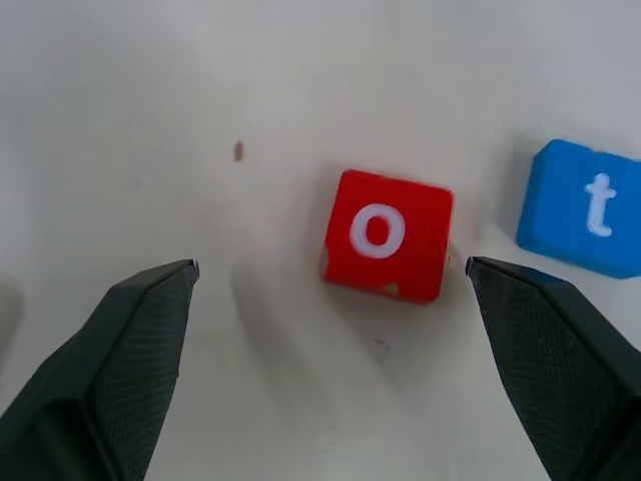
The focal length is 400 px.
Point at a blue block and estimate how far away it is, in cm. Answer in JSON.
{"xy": [582, 209], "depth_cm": 11.0}
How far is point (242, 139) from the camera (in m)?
0.131
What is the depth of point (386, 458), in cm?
10.4
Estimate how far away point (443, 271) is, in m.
0.107
